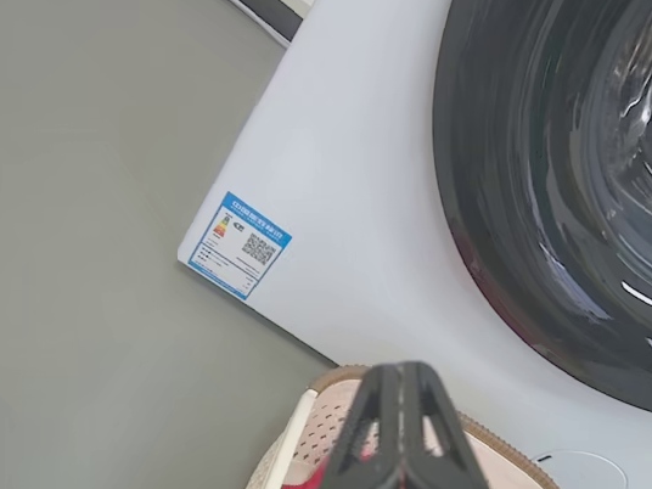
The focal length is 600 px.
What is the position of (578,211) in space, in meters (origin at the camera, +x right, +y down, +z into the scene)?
(0.181, -0.025, 0.406)

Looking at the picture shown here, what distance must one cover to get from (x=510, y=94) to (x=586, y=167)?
79 mm

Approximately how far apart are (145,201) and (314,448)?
1.043ft

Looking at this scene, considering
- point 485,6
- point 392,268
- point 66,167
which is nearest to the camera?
point 485,6

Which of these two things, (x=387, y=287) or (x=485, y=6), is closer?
(x=485, y=6)

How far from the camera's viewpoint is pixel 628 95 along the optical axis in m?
0.370

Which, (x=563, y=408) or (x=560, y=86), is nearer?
(x=560, y=86)

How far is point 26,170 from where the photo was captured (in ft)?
1.977

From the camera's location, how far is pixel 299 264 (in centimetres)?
54.1

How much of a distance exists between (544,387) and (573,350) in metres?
0.098

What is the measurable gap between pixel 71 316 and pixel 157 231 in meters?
0.132

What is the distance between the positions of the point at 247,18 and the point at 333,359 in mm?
595

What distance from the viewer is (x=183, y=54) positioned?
0.826 meters

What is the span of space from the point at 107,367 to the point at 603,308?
40.9 centimetres

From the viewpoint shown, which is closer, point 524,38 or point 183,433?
point 524,38

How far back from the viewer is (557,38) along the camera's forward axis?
350 millimetres

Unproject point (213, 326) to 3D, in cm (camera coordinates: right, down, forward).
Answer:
(-10.8, 8.1, 58.9)

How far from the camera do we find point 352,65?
423 mm

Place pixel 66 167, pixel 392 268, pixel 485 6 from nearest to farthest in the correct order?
pixel 485 6, pixel 392 268, pixel 66 167

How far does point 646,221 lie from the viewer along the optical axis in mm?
406

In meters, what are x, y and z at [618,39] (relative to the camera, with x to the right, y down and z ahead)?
(0.179, -0.127, 0.349)

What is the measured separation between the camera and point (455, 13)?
13.99 inches

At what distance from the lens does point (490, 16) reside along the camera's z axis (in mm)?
348
